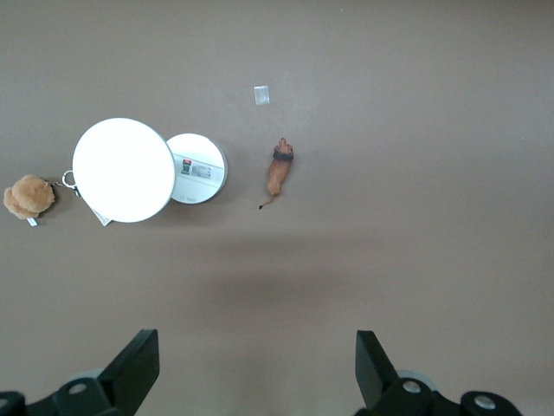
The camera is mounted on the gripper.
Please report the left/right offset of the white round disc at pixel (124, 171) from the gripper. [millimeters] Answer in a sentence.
The side-to-side move that centers the gripper on the white round disc at pixel (124, 171) is 165 millimeters left.
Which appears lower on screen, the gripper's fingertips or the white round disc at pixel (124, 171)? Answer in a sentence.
In the image, the gripper's fingertips appear lower than the white round disc at pixel (124, 171).
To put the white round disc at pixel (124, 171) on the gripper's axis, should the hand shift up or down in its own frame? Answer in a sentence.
For pointing at the white round disc at pixel (124, 171), the required vertical shift in the end effector's frame is up.
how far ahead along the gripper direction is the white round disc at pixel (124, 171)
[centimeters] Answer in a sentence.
Along where the gripper points, the separation between its tips and the white round disc at pixel (124, 171) is 22.1 centimeters.
